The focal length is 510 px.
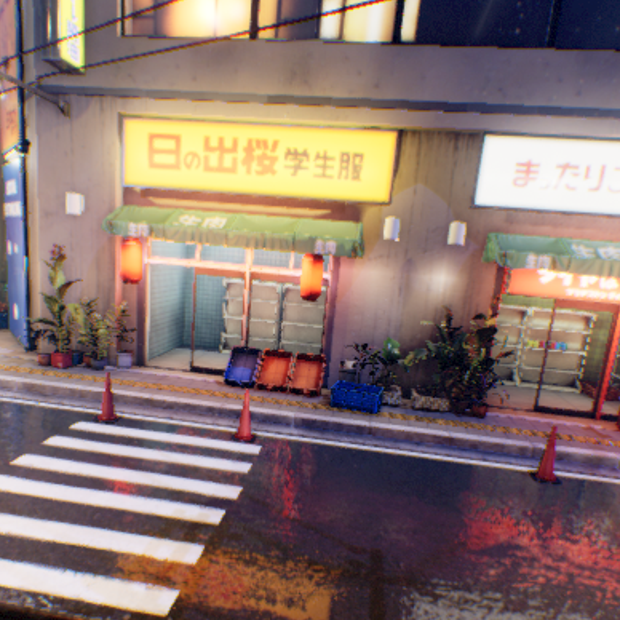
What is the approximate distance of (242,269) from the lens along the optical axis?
11.2 m

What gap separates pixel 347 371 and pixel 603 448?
479 centimetres

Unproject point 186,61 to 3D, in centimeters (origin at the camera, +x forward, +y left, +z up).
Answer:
(1064, 247, 483)

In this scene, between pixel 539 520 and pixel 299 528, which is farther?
pixel 539 520

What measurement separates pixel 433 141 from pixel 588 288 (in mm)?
4179

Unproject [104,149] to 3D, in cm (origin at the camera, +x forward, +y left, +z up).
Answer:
(1099, 432, 330)

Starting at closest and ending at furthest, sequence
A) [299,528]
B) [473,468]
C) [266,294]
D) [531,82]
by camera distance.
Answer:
[299,528], [473,468], [531,82], [266,294]

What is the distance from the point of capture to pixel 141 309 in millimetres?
11523

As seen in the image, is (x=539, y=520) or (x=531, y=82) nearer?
(x=539, y=520)

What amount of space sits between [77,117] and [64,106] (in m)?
0.31

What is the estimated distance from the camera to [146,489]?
6220 millimetres

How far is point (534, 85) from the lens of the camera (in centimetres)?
997

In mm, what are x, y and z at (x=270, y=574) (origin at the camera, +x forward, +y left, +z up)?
(4754, 387, -2613)

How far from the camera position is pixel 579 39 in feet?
34.3

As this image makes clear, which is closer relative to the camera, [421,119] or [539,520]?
[539,520]

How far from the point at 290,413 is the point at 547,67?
7.74 m

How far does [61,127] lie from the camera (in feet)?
36.3

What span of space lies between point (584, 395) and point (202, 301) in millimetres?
10309

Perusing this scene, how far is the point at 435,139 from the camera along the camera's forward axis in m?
10.5

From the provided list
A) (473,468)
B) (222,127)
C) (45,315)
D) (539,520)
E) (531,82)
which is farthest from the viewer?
(45,315)

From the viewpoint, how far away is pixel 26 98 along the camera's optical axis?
1188 cm

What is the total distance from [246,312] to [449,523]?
21.4 ft

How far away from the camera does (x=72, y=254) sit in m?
11.3
